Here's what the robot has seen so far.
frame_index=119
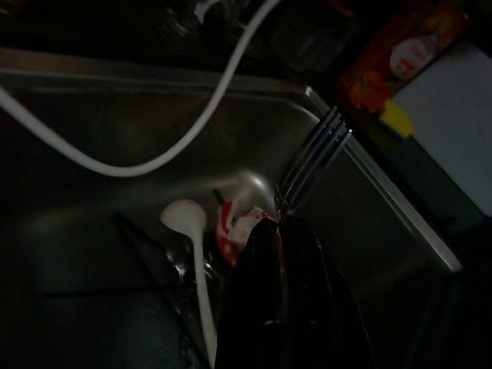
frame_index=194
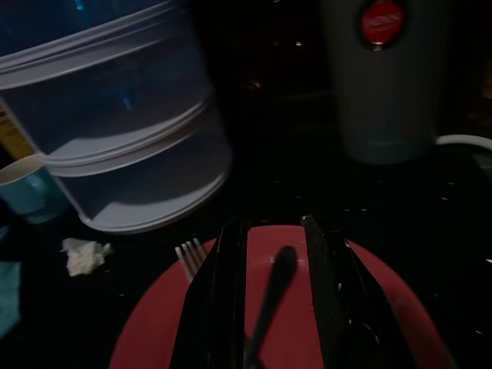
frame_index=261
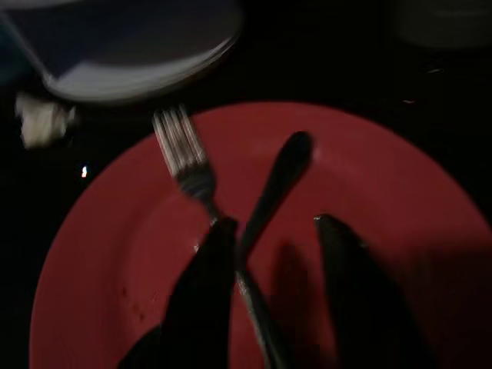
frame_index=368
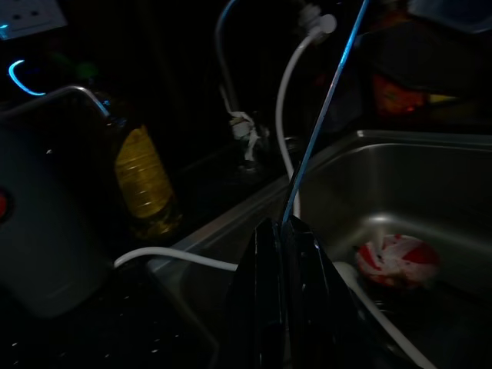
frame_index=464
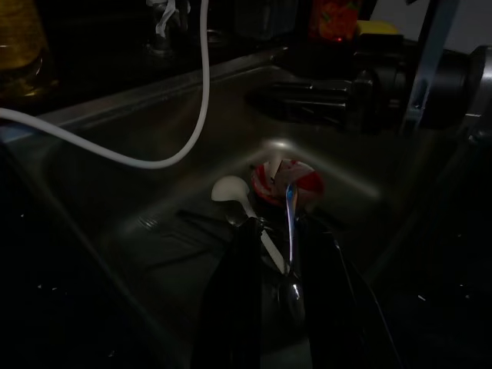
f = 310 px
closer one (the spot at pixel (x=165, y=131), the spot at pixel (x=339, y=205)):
The spot at pixel (x=165, y=131).
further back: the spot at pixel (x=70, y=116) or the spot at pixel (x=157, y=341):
The spot at pixel (x=70, y=116).
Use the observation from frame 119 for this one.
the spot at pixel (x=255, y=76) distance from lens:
44.8 centimeters.
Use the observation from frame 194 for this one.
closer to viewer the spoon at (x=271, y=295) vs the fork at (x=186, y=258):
The spoon.
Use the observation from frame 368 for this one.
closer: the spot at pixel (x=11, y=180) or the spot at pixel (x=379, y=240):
The spot at pixel (x=11, y=180).
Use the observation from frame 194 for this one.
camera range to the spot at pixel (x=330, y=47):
33.4 centimeters.
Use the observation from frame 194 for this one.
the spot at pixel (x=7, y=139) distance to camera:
49.1 centimeters.
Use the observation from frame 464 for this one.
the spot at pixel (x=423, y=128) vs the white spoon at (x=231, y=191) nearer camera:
The spot at pixel (x=423, y=128).
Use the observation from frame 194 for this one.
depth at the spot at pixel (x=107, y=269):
34.2 centimeters.
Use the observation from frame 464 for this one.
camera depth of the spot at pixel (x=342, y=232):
53.2 centimeters.
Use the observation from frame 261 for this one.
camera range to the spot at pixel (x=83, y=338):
13.8 centimeters.
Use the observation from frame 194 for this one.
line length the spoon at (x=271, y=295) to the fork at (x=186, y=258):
9.3 centimeters.
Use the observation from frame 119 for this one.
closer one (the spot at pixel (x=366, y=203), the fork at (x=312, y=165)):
The fork at (x=312, y=165).
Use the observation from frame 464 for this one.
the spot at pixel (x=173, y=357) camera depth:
17.3 centimeters.
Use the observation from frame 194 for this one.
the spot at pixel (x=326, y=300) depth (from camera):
7.9 centimeters.
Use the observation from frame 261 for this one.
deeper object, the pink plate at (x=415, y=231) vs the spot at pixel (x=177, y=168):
The spot at pixel (x=177, y=168).
